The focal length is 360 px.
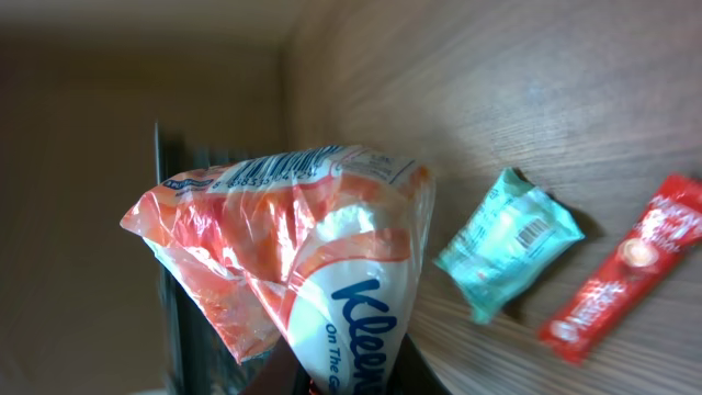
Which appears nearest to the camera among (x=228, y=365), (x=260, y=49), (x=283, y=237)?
(x=283, y=237)

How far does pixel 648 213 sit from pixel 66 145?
893 mm

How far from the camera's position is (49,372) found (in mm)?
681

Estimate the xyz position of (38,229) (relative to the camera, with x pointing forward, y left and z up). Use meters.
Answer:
(0.675, 0.592, -0.065)

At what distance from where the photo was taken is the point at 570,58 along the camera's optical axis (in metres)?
0.26

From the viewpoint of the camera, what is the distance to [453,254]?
13.32 inches

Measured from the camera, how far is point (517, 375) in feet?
1.05

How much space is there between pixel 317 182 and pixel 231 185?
1.22 inches

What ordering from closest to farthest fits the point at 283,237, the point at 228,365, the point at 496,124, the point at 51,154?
1. the point at 283,237
2. the point at 496,124
3. the point at 228,365
4. the point at 51,154

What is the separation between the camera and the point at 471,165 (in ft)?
1.16

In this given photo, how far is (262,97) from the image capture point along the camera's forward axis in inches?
33.97

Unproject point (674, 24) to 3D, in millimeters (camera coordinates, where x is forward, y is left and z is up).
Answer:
(208, -192, 101)

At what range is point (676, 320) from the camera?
0.21 m

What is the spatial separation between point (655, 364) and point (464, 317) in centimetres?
16.6

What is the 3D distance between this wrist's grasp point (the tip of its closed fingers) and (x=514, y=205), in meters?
0.23

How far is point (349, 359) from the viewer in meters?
0.06

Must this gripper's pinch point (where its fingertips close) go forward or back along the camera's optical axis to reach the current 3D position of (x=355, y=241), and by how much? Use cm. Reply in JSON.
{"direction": "back", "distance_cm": 3.2}

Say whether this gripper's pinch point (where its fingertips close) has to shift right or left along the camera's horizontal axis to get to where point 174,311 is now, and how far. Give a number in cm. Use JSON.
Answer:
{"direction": "left", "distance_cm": 17.4}

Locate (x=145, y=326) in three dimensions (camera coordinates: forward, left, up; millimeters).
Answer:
(738, 423, -272)

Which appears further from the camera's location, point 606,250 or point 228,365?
point 228,365

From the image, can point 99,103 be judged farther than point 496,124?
Yes

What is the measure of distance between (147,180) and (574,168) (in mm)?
771

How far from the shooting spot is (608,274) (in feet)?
0.78

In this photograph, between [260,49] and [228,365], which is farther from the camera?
[260,49]

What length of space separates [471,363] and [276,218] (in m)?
0.36

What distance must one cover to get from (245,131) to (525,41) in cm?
67.6

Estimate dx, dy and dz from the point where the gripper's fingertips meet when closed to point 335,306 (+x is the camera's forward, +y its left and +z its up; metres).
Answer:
(-0.033, 0.002, 0.016)
